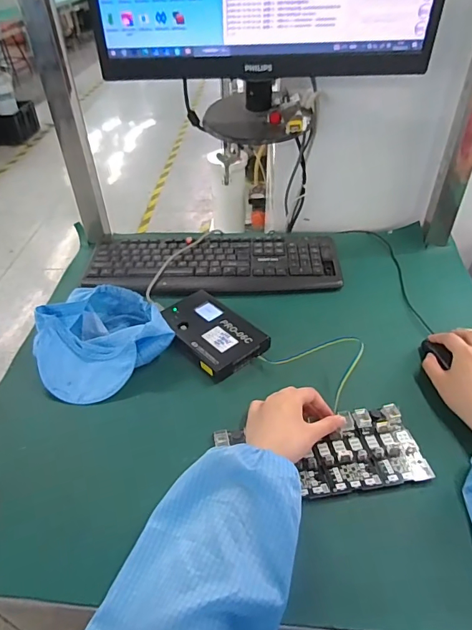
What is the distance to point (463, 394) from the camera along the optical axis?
516 millimetres

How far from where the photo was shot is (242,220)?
207.9cm

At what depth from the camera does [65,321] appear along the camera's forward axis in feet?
2.01

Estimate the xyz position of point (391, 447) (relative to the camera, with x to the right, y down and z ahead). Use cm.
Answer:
(17.5, 15.1, 49.3)

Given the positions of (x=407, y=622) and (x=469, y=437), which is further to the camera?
(x=469, y=437)

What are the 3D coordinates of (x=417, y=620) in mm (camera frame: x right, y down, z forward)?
(158, 268, 376)

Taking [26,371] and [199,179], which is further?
[199,179]

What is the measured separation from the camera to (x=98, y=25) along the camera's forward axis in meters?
0.57

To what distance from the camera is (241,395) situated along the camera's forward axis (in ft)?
1.88

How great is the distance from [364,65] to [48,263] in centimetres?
193.6

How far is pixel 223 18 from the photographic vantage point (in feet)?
1.84

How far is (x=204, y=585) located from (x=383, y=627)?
0.17 m

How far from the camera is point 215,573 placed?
0.35 m

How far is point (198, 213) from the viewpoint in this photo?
252.2 centimetres

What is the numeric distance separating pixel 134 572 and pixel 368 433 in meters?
0.29

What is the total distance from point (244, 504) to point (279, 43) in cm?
55.3

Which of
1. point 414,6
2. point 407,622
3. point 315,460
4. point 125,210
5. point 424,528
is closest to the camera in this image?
point 407,622

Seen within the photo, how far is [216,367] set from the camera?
0.57m

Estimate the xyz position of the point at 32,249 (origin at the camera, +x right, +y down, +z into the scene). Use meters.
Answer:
(-1.066, -0.337, 2.227)

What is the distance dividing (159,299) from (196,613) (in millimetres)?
466

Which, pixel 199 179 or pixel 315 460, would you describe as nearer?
pixel 315 460

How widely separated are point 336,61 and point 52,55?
1.324 ft

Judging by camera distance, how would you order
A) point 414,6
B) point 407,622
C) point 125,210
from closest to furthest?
point 407,622, point 414,6, point 125,210
